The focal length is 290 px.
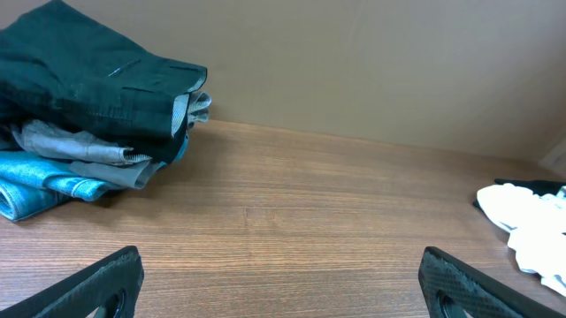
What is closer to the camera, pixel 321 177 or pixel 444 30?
pixel 321 177

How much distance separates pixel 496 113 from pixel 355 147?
0.40 m

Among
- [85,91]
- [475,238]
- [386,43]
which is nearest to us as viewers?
[85,91]

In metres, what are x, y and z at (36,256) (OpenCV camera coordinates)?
(-0.224, 0.088, 0.259)

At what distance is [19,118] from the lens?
282 millimetres

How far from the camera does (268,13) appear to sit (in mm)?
500

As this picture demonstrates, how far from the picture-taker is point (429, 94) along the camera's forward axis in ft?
2.17

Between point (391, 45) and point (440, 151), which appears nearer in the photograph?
point (391, 45)

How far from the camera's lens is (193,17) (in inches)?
18.99

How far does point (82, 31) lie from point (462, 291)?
52.7 cm

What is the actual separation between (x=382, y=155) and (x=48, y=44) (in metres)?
0.61

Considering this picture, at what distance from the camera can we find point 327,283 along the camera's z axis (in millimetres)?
309

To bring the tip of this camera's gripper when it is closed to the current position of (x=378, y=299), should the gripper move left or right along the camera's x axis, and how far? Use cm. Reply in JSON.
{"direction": "right", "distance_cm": 10.3}

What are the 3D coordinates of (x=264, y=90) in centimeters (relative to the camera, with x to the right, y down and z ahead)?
(-3.7, -14.1, 58.4)

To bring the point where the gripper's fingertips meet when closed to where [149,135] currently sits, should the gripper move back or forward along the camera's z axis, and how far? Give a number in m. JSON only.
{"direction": "forward", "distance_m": 0.197}

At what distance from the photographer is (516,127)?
77.2 cm

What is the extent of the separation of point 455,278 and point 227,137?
0.50m

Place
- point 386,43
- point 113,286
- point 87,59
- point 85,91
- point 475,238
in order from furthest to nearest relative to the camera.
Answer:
1. point 386,43
2. point 475,238
3. point 87,59
4. point 85,91
5. point 113,286

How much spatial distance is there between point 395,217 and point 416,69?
34.9 centimetres

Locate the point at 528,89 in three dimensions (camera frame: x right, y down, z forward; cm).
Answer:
(60.6, -17.4, 70.1)

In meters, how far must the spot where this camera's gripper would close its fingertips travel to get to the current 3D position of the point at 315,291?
0.23

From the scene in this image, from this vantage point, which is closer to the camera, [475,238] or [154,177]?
[154,177]

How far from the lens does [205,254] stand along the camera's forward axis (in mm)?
305

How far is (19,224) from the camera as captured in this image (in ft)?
0.93

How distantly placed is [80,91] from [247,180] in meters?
0.24

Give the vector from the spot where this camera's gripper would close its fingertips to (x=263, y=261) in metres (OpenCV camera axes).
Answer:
(-0.021, 0.078, 0.221)

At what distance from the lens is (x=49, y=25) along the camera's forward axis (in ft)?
1.28
